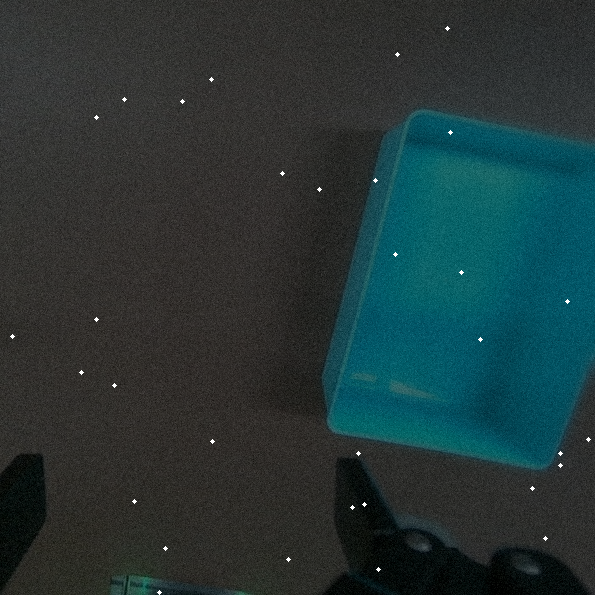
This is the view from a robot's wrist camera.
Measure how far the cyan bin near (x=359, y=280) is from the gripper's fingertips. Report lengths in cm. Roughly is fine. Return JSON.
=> {"result_cm": 37}
